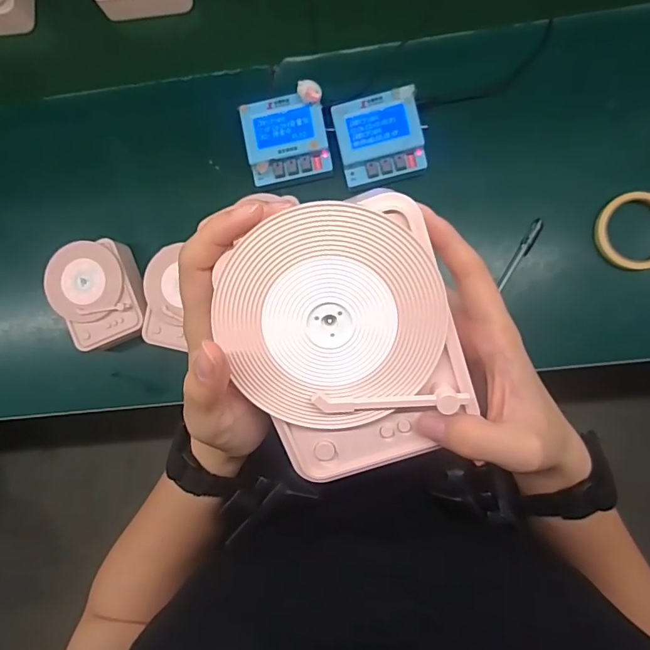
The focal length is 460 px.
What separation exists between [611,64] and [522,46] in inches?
4.60

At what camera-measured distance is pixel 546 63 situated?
1.953 ft

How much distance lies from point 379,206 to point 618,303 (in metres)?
0.548

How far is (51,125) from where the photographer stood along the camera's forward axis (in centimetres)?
67.5

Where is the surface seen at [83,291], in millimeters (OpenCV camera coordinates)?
(-309, -43, 585)

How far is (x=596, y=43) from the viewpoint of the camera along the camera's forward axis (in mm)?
583

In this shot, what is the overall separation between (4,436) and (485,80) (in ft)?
5.450

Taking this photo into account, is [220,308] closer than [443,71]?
Yes

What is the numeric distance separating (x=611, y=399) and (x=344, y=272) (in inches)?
72.06

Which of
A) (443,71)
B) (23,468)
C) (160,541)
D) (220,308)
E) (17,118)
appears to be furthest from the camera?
(23,468)

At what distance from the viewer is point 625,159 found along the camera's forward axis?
598 millimetres

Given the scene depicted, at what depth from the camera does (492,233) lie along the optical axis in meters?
0.600

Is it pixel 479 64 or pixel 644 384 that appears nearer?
pixel 479 64

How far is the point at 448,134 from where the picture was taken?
61.2 cm

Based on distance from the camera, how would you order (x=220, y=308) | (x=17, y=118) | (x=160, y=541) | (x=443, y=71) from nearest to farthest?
1. (x=220, y=308)
2. (x=160, y=541)
3. (x=443, y=71)
4. (x=17, y=118)

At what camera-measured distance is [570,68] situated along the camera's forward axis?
0.594m

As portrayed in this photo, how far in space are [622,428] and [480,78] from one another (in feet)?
5.169

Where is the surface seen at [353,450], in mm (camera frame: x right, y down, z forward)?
(14, 63, 229)

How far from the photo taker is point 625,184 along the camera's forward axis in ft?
1.946

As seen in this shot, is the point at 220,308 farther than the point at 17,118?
No

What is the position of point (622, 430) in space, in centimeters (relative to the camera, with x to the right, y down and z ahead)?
(109.4, 38.7, 168.6)

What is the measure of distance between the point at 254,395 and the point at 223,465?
0.259ft

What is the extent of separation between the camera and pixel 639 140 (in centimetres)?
59.2
